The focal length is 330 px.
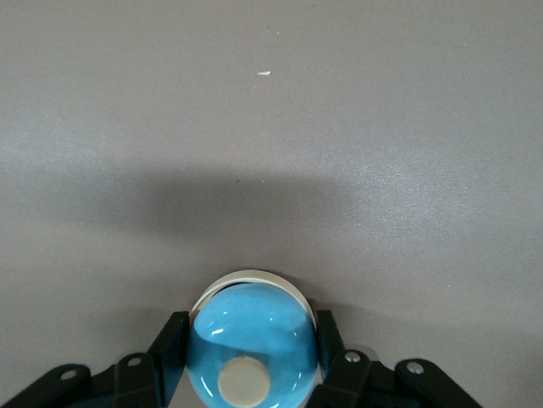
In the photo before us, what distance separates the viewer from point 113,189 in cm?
17.2

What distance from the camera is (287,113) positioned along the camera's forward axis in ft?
0.536

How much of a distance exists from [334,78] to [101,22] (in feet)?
0.411

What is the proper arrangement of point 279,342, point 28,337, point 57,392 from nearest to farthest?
point 57,392 → point 279,342 → point 28,337

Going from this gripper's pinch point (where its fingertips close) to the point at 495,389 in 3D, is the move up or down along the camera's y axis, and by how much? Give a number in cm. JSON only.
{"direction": "down", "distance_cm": 3.0}

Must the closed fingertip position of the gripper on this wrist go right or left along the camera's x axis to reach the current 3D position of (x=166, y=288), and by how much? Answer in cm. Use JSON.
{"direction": "left", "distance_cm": 4.5}

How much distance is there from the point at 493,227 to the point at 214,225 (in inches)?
5.37

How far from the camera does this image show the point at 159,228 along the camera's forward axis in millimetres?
170

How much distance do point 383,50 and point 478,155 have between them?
0.068 m

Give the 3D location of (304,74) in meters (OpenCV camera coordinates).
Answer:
(0.015, -0.065, 0.162)

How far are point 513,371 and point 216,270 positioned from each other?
15.3cm

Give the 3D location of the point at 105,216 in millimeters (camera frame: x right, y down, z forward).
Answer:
(-89, 6, 173)

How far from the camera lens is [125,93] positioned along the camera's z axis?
0.170 metres

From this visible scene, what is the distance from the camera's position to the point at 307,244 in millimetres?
164

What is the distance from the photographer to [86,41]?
0.562 feet

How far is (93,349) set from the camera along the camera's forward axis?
0.174 metres

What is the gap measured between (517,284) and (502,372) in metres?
0.044

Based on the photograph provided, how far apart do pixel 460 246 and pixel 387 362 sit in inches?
2.66

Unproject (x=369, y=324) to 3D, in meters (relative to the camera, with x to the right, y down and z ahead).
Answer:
(0.048, 0.059, 0.162)

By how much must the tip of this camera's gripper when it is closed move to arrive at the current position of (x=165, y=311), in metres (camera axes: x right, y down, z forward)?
(-0.046, -0.004, 0.007)

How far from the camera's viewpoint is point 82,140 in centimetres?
17.3

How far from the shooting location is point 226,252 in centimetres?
16.7

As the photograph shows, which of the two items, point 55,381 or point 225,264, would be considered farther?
point 225,264

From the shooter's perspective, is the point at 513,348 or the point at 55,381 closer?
the point at 55,381

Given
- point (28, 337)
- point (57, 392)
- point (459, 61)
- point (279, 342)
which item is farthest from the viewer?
point (28, 337)

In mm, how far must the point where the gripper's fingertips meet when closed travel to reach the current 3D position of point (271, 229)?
48

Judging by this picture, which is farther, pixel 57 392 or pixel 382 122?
pixel 382 122
